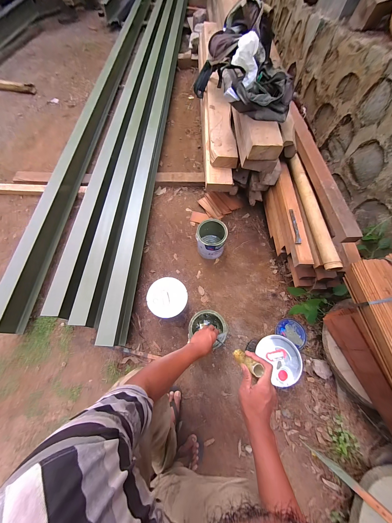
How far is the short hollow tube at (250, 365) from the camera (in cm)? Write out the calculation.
Opposite edges: (234, 350), (263, 374)
Physical span ~ 9.9 cm
Apparent span = sqrt((263 - 234)**2 + (374 - 350)**2) = 38 px
Focal length ~ 190 px
Distance from the camera = focal length * physical span / apparent span = 190 * 9.9 / 38 = 49.5 cm
